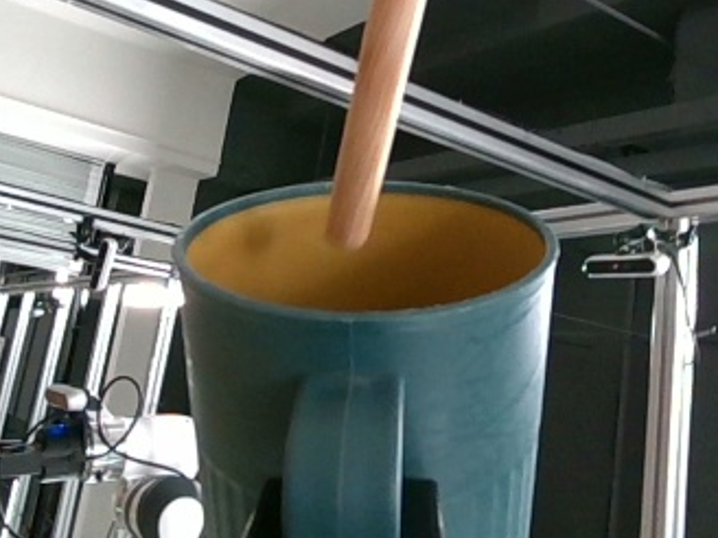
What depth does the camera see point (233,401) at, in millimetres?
150 mm.
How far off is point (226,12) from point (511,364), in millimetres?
690 mm.
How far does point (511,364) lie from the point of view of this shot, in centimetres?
14.9 cm.
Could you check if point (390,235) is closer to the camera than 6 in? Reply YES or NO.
NO.
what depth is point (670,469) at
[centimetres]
106.6 cm.
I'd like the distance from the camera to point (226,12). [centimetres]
77.3 cm.
